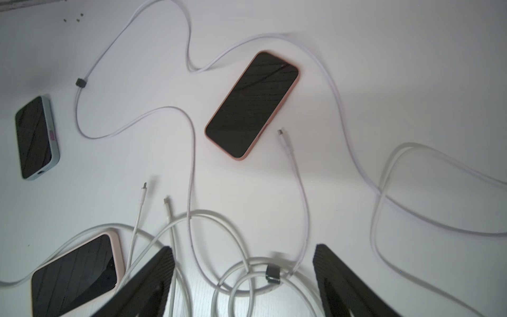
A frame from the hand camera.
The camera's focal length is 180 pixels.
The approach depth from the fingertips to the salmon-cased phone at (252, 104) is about 0.200 metres.
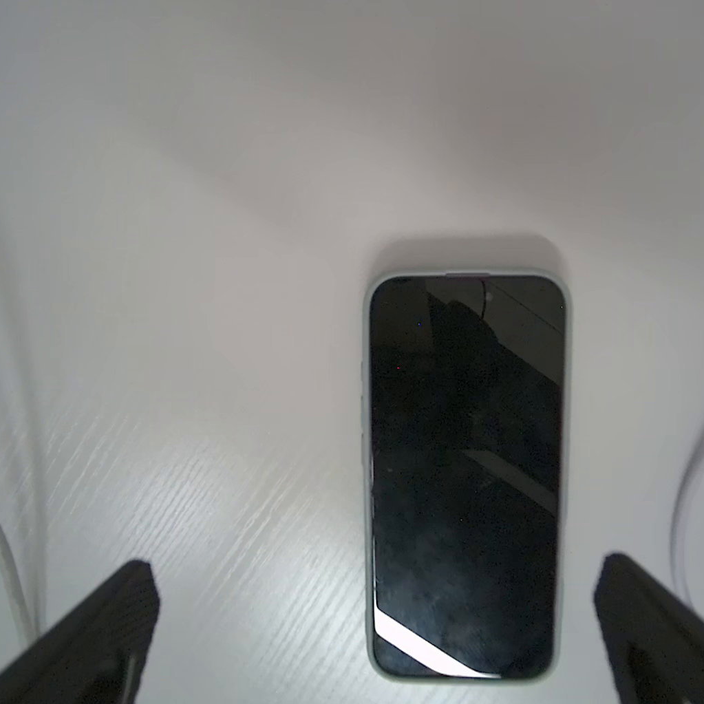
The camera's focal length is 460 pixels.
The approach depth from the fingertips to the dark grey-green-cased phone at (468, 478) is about 0.069 metres.
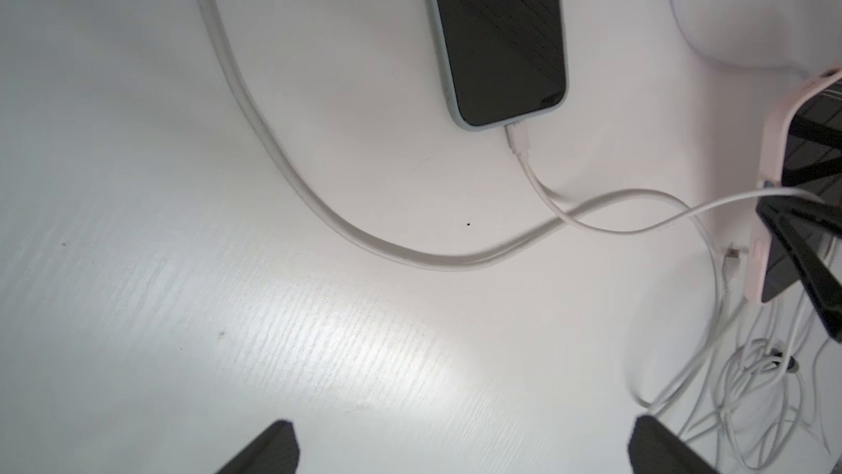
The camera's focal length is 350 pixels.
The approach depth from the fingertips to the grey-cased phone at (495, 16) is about 0.146 metres.
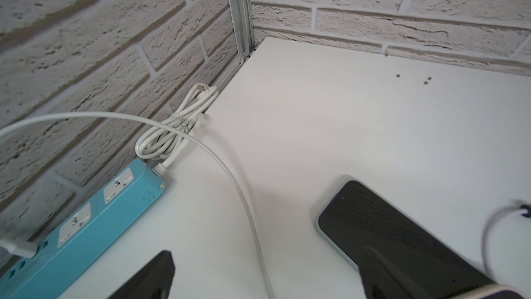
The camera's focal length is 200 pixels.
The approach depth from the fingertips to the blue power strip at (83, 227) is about 0.075 metres.
